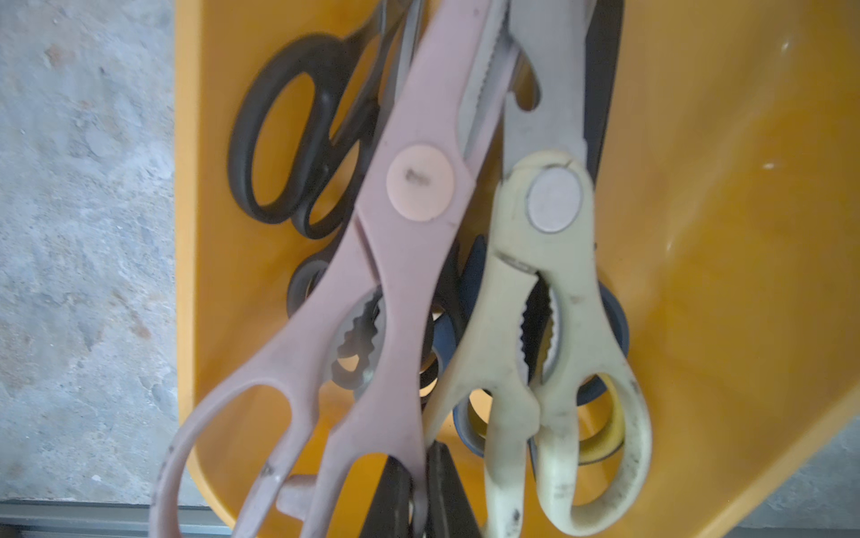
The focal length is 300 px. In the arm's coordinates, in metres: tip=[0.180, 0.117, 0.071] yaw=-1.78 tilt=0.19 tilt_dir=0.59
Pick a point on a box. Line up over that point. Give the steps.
Box: at (722, 232)
Where the gripper would land: (439, 344)
Gap right in the picture ≈ 0.100 m
Gap up in the picture ≈ 0.058 m
Picture right, in the arm's axes = (cos(yaw), sin(yaw)) = (cos(-1.78), sin(-1.78)) = (-0.208, -0.978)
Picture up, in the arm's axes = (-sin(yaw), cos(yaw)) = (0.978, -0.208)
Move = gap right · picture right + gap up · picture up = 0.100 · (-0.208, -0.978) + 0.058 · (0.978, -0.208) = (0.036, -0.110) m
Target = tip + move = (0.180, 0.117) + (0.036, -0.110) = (0.216, 0.007) m
Distance to move = √(0.036² + (-0.110)²) = 0.116 m
Lined up before moving (within 0.02 m)? 0.116 ≥ 0.02, so no
